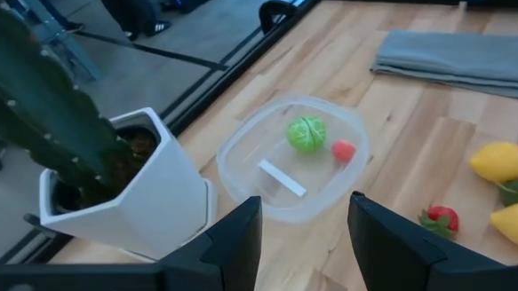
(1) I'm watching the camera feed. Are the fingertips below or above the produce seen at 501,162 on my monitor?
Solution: below
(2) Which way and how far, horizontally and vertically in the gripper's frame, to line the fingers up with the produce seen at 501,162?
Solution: 216 mm to the right and 48 mm down
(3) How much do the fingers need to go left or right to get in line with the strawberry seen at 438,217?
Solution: 146 mm to the right
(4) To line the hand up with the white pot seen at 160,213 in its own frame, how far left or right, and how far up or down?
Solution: 125 mm to the left and 92 mm down
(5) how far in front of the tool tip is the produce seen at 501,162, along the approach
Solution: 173 mm
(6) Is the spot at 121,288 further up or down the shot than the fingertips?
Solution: down
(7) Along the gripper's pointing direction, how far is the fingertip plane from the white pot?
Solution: 149 mm
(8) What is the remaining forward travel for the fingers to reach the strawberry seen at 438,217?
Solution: 144 mm
